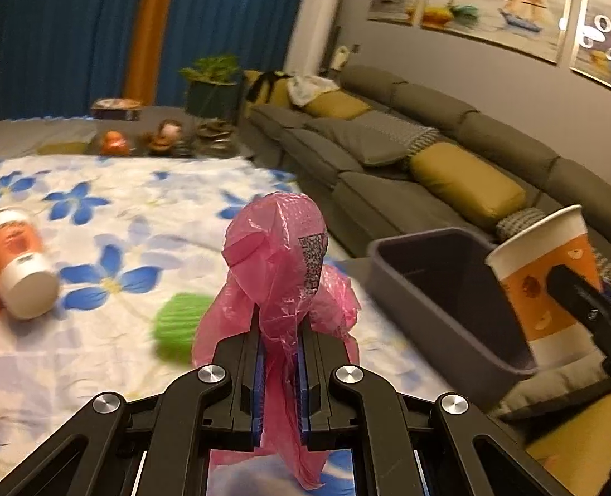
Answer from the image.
Tell me how far into the scene the spot at pixel (349, 19) sits, measured from the camera. Measure in feet.
=> 9
Tell me how far into the scene the spot at pixel (499, 79) sits, measured from the camera. Measure in feet.
=> 6
Tell me how far into the scene the spot at pixel (456, 187) sits, measured from the camera. Measure in feet.
=> 5
Tell me how far into the scene the spot at pixel (358, 249) sits, measured from the camera. Measure in feet.
=> 5
Tell me how far into the scene the spot at pixel (210, 34) sits, measured from the camera. Measure in feet.
=> 8
Tell me how far into the scene the spot at pixel (141, 51) sits, measured from the camera. Measure in feet.
=> 8
What is the depth value of the spot at pixel (238, 127)? Measure in feet.
=> 9
